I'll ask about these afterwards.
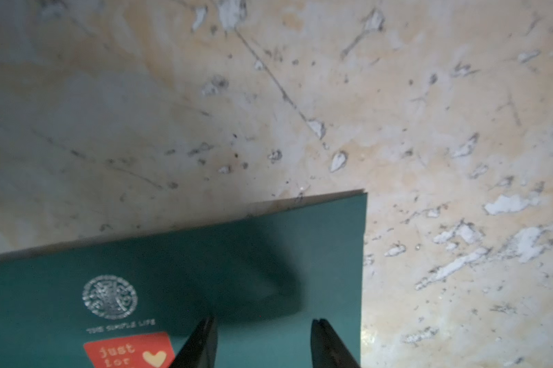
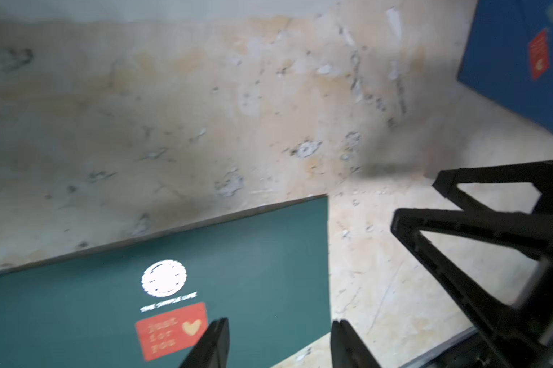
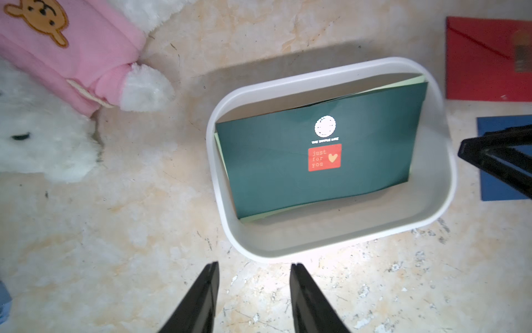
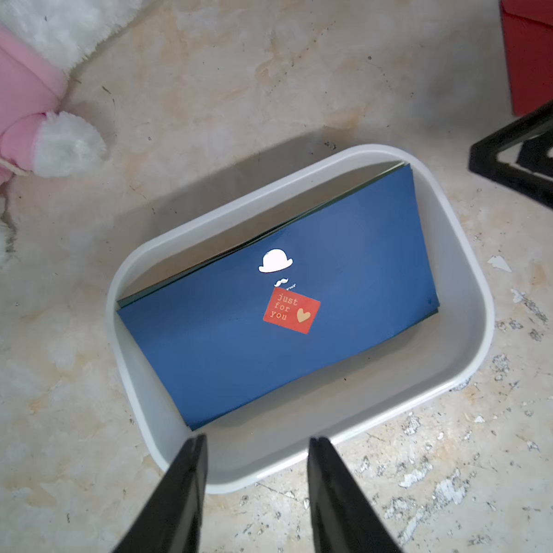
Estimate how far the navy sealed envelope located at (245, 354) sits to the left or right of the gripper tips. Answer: left by 13 mm
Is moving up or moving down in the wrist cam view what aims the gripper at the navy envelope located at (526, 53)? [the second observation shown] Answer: up
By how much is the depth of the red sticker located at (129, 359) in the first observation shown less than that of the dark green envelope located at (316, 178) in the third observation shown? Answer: 106 mm
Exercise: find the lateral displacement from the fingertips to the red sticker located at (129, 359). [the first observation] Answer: left by 64 mm
